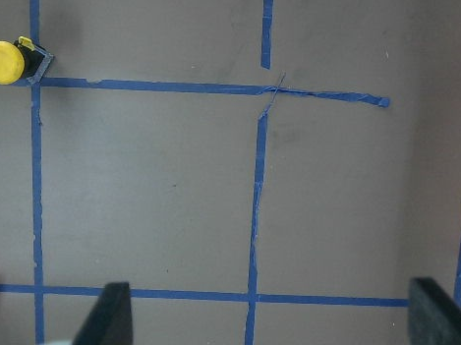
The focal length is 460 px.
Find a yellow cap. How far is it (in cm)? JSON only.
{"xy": [2, 63], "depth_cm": 40.2}
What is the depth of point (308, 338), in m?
0.53
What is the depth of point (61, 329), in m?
0.53
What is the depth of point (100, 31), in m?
0.47
